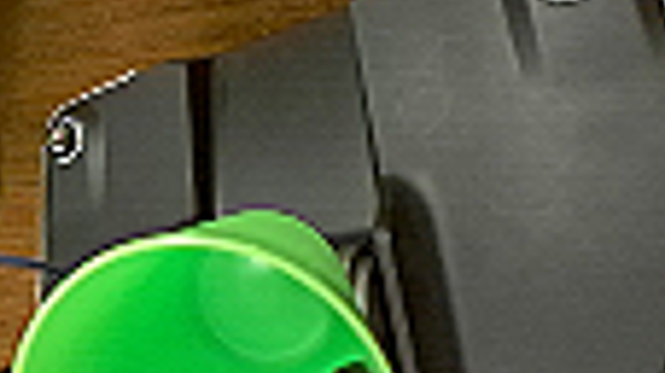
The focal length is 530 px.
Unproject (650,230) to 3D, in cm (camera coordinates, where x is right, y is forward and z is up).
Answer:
(21.1, 37.1, -2.9)

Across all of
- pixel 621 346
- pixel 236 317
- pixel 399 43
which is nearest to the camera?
pixel 236 317

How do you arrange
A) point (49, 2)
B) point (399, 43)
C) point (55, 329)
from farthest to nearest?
point (49, 2) → point (399, 43) → point (55, 329)

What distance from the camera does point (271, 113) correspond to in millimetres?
551

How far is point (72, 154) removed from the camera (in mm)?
593

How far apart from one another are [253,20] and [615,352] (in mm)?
554

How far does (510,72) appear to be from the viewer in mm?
417

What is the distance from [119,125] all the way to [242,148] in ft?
0.498

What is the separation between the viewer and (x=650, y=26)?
0.385 metres

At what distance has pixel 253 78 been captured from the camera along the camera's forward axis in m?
0.576

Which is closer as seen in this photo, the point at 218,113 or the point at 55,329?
the point at 55,329

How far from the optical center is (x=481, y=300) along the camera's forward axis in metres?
0.402

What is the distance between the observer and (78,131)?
591 mm

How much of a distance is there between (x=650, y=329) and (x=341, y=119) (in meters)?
0.288

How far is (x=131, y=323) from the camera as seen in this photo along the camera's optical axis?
153mm

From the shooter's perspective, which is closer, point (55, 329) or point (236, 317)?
point (55, 329)

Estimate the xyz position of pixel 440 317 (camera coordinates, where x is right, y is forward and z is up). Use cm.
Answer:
(7.9, 40.7, -9.7)

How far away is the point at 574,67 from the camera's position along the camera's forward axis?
401 millimetres

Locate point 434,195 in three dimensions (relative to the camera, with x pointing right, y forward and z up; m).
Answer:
(0.079, 0.423, -0.006)

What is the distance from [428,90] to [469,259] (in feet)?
0.456

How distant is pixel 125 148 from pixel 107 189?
1.98 inches

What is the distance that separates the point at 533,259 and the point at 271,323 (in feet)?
0.882

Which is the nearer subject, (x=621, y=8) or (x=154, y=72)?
(x=621, y=8)
